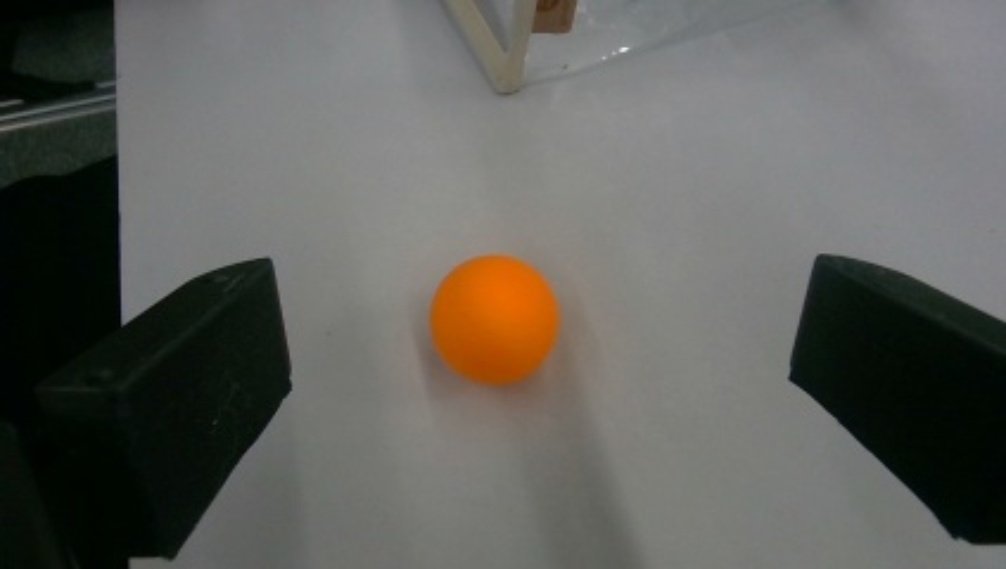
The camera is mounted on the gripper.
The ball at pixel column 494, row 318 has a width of 0.039 m.
